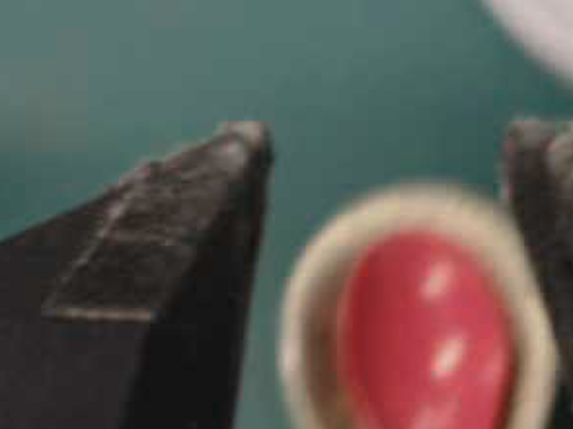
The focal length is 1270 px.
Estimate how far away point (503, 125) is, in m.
0.35
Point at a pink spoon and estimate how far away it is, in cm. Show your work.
Location: (425, 348)
Opposite edges: (342, 376), (511, 376)
Size in the image = 511 - 342 = 169 px
True size ≈ 3.9 cm
Distance from the camera = focal length · true size / size in the image = 1270 · 3.9 / 169 = 29.3 cm
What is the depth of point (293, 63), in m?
0.38
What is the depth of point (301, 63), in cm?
37.6
